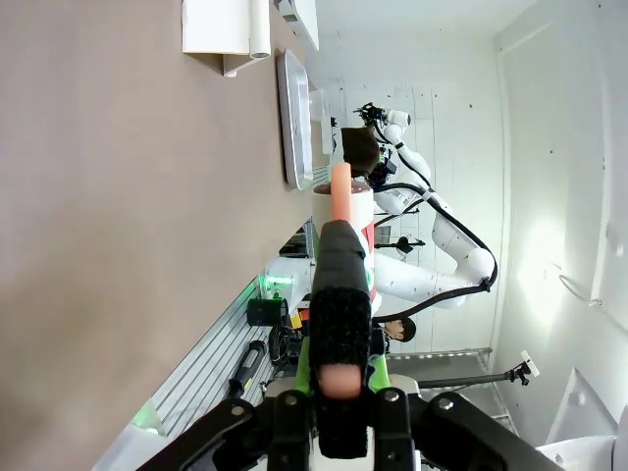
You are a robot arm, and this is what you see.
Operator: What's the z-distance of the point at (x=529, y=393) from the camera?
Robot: 278.3 cm
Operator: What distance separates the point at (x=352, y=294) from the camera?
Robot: 10.0 cm
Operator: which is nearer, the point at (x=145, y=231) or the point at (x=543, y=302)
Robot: the point at (x=145, y=231)
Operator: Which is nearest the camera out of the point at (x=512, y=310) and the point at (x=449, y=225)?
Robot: the point at (x=449, y=225)
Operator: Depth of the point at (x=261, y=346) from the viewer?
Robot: 96.8 cm
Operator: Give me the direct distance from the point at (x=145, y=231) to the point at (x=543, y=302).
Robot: 333.3 cm
